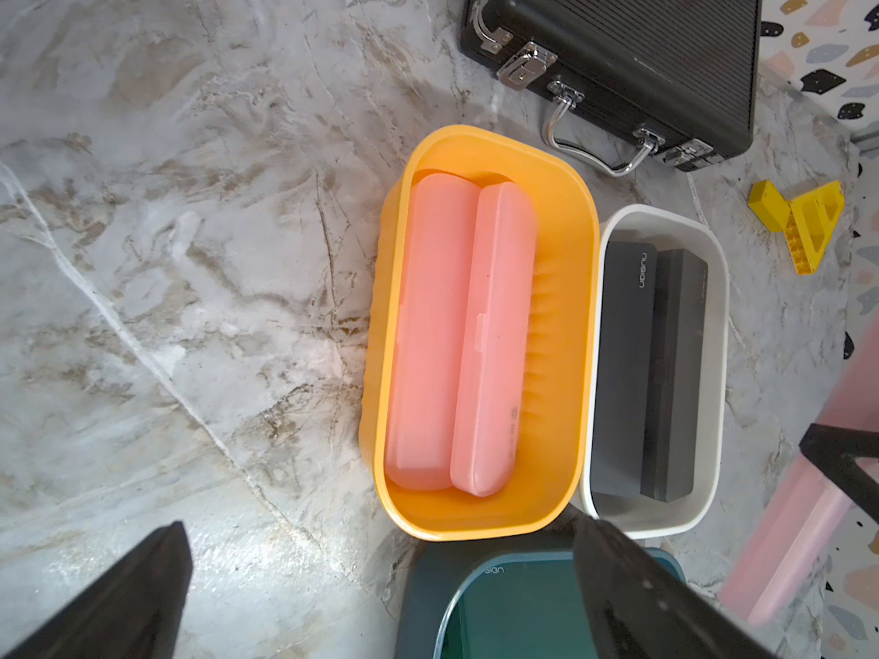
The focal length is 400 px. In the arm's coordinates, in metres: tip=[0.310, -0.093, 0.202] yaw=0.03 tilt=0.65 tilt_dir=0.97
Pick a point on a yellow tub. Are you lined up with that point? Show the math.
Yellow tub: at (466, 151)
Where the gripper would land if it went straight down: (268, 409)
Gap right in the image: about 0.122 m
Gap up in the image: about 0.162 m
Image right, in the arm's axes = (cos(yaw), sin(yaw)) = (cos(0.03), sin(0.03)) = (1.000, 0.030)
Image up, in the arm's axes = (-sin(yaw), cos(yaw)) = (-0.030, 1.000)
Move = gap right * image right + gap up * image up = 0.122 * (1.000, 0.030) + 0.162 * (-0.030, 1.000) = (0.117, 0.166) m
New position = tip + move = (0.310, -0.093) + (0.117, 0.166) = (0.427, 0.073) m
Length of the move = sqrt(0.117^2 + 0.166^2) = 0.203 m
Lined up (within 0.02 m)? 0.203 >= 0.02, so no
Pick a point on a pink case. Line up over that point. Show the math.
Pink case: at (494, 320)
Where the gripper would land if it went straight down: (268, 409)
Gap right in the image: about 0.152 m
Gap up in the image: about 0.055 m
Image right, in the arm's axes = (cos(yaw), sin(yaw)) = (cos(0.03), sin(0.03)) = (1.000, 0.030)
Image up, in the arm's axes = (-sin(yaw), cos(yaw)) = (-0.030, 1.000)
Move = gap right * image right + gap up * image up = 0.152 * (1.000, 0.030) + 0.055 * (-0.030, 1.000) = (0.150, 0.060) m
New position = tip + move = (0.310, -0.093) + (0.150, 0.060) = (0.460, -0.033) m
Length of the move = sqrt(0.150^2 + 0.060^2) = 0.162 m
Already lined up (within 0.02 m)? 0.162 >= 0.02, so no
